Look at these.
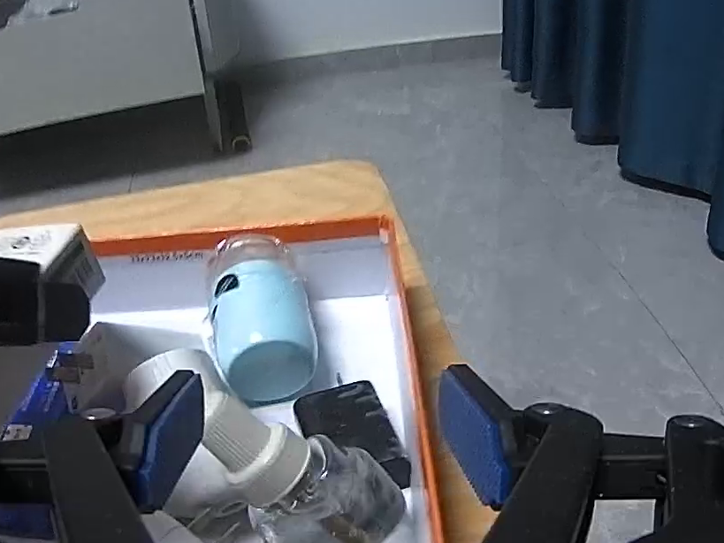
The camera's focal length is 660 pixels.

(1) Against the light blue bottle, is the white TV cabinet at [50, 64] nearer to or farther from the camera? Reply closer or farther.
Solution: Farther
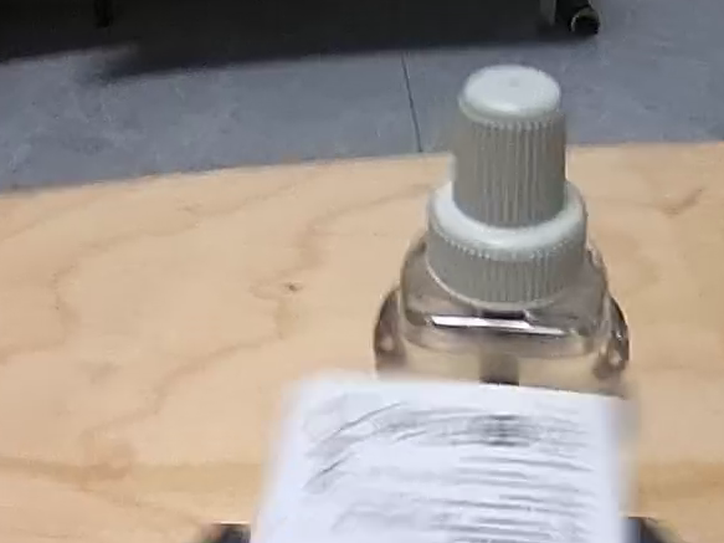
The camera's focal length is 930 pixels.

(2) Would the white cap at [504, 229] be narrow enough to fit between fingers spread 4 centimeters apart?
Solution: Yes
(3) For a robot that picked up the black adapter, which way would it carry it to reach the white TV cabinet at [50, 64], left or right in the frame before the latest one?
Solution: Left
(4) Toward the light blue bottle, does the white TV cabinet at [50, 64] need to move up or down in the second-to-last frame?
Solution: Down
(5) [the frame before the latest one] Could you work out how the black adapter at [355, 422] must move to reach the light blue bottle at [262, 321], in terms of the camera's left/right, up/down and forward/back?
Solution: Left: 3.8 centimeters, up: 3.6 centimeters, forward: 2.7 centimeters
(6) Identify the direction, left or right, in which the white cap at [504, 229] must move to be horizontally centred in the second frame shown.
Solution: Left
